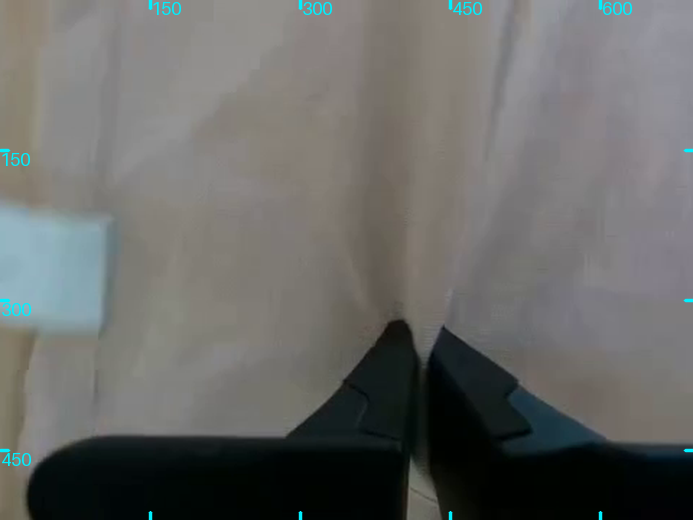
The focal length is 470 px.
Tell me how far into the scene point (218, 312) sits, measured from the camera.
Approximately 10.6 centimeters.
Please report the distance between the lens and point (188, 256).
Roughly 10.5 centimeters.
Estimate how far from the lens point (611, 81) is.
Around 9.6 centimeters.
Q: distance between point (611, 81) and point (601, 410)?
My estimate is 7.3 centimeters.
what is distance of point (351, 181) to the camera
That's 10.3 centimeters.
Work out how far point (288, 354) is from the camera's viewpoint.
10.7 centimeters from the camera.
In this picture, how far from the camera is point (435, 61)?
The depth is 9.8 centimeters.
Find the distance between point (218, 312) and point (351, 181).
Straight line: 4.2 centimeters.
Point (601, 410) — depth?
It's 10.6 centimeters away.
